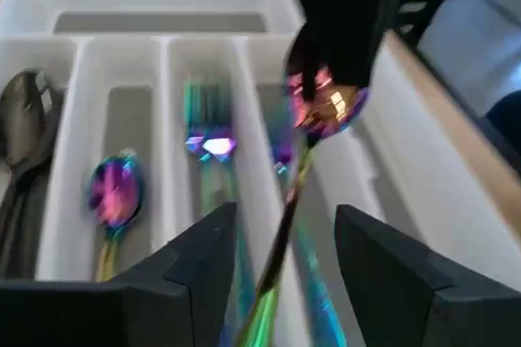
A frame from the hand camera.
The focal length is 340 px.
Would the hand remain short of the spoon @ (116,187) following a 40 mm forward move along its axis? Return JSON.
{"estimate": true}
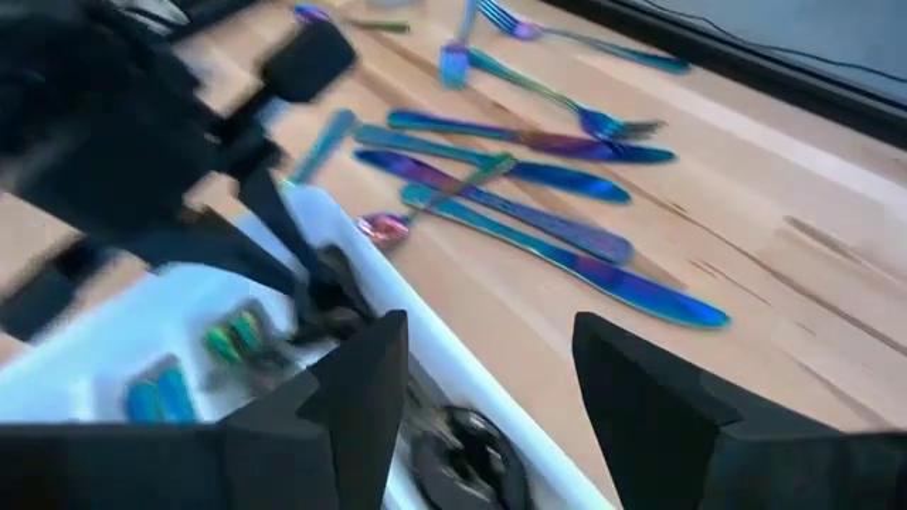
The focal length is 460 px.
Would the hand remain short of the iridescent fork @ (600,125) following a 400 mm forward move along its axis? Return JSON.
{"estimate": false}
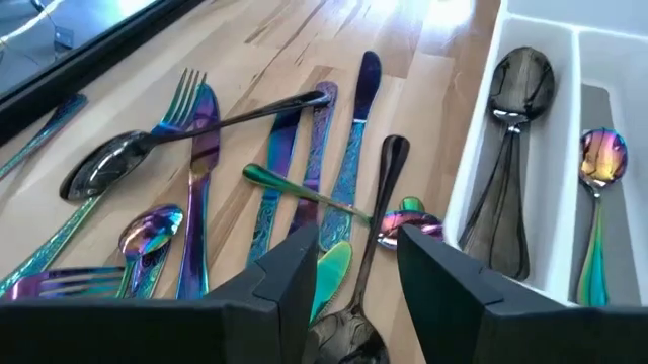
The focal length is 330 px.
Would the hand remain short of the fork @ (71,282) following a 80 mm forward move along its axis? Return JSON.
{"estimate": false}
